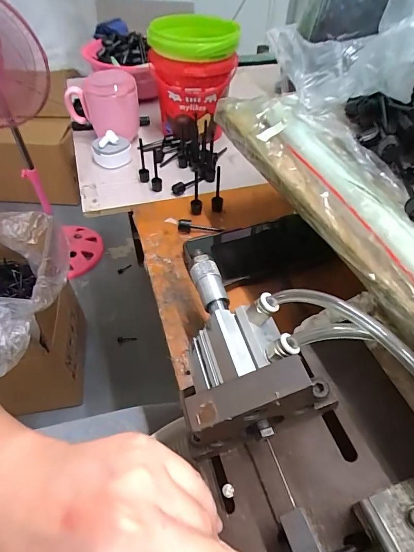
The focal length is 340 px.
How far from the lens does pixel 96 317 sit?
1164 mm

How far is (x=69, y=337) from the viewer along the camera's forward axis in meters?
0.910

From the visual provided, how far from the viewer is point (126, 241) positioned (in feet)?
4.771

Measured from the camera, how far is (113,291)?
1.250m

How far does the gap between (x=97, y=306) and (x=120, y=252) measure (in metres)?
0.263

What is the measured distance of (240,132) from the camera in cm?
32.6

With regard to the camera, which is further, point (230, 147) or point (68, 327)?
point (68, 327)

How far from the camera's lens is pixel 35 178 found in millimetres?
1122

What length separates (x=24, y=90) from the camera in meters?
0.948

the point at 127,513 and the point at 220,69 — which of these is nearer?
the point at 127,513

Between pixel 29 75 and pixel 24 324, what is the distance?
704mm

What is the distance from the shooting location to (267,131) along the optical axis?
306 mm

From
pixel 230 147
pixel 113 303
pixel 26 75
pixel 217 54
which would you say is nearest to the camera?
pixel 217 54

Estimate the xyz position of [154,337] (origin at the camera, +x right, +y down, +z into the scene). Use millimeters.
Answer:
(-175, 206, 1129)

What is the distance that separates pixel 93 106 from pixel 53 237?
0.345 meters

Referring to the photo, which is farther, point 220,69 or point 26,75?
point 26,75

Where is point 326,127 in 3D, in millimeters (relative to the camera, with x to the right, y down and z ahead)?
(104, -130, 294)

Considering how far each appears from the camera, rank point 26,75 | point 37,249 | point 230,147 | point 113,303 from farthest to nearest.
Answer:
point 113,303 > point 26,75 > point 37,249 > point 230,147

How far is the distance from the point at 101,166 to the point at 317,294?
1.408 feet

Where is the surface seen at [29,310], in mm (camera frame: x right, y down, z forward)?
(-337, 65, 641)

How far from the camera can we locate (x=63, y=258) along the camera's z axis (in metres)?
0.768

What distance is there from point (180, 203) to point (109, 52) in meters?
0.397

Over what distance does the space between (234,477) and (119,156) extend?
1.471 ft
